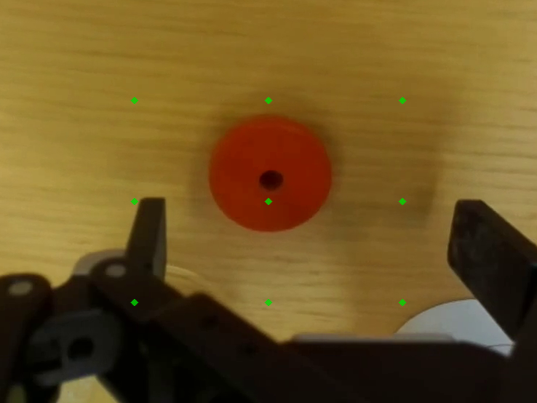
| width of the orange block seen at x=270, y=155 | 37 mm |
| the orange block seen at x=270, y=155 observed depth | 158 mm |
